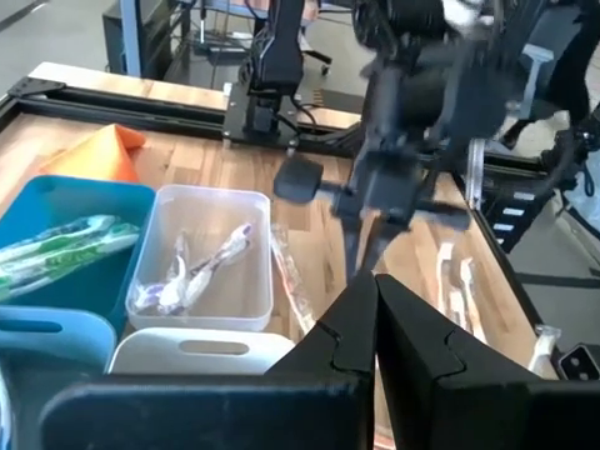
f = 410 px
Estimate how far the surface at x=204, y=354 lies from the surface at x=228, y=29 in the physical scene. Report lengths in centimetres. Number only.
271.1

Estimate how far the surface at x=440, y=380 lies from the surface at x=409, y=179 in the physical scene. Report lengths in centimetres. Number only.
27.5

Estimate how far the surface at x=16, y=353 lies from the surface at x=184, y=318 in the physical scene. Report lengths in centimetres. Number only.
13.8

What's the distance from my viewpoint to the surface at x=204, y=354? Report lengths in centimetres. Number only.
34.6

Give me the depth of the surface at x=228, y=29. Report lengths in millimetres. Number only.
2655

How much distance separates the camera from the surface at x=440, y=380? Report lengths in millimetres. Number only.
56

